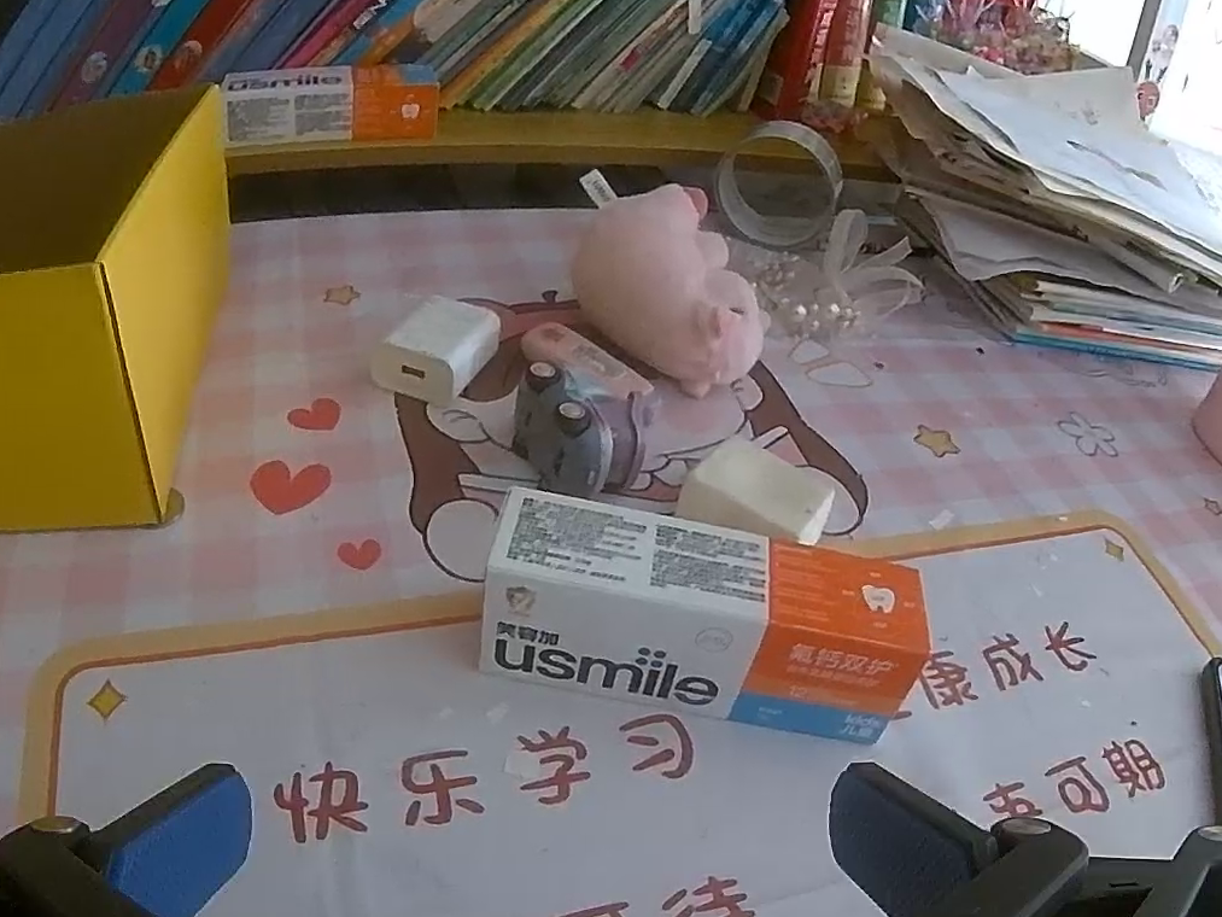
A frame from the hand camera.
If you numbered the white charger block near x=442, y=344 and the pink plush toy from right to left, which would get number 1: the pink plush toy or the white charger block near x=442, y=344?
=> the pink plush toy
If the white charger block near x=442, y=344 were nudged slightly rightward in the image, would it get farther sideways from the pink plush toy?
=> no
